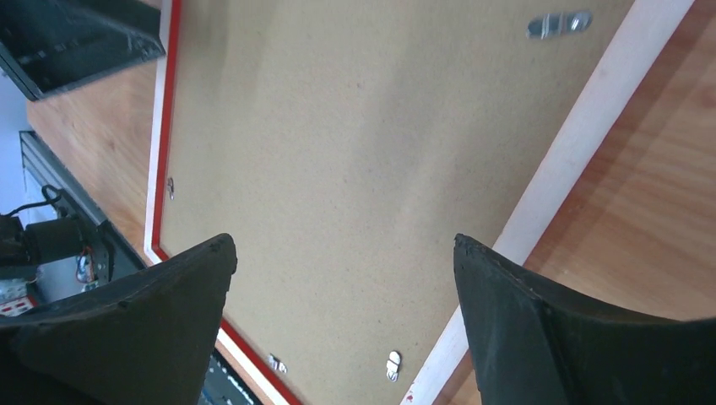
The small metal clip @ (555, 24) — how far ahead of the fingertips along the approach axis? Tell me briefly. -> Approx. 7.6 cm.
Where does the small metal clip @ (555, 24) sit, left or right, with respect to the gripper? Tell me briefly. -> Hmm, right.
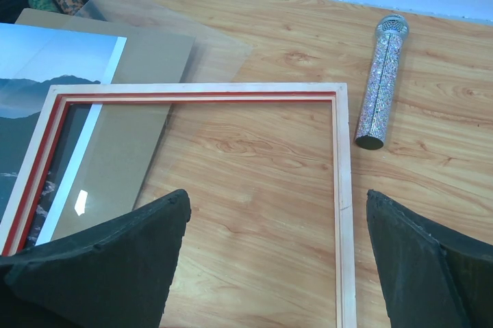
The sparkly microphone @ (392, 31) — how far ahead of the fingertips along the approach axis? Tell me briefly. -> Approx. 36.1 cm.
Where does the plain brown board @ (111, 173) sit, left or right, with respect to the gripper? Tell me briefly. -> Hmm, left.
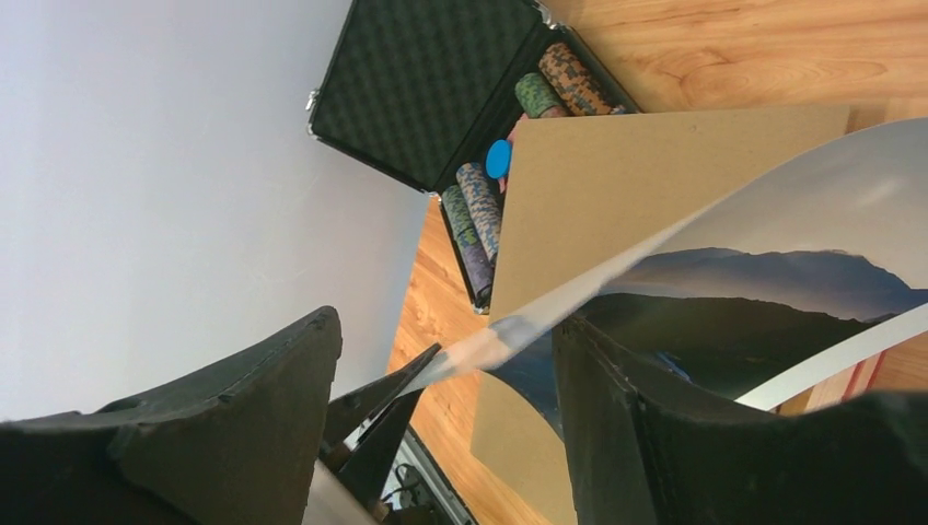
The plain brown board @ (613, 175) — how far ahead of the fingertips along the approach axis? Tell me briefly. -> Approx. 25.2 cm.
Where does the plain brown board sit, left or right, with respect to the gripper? Tell me briefly. -> Hmm, right.
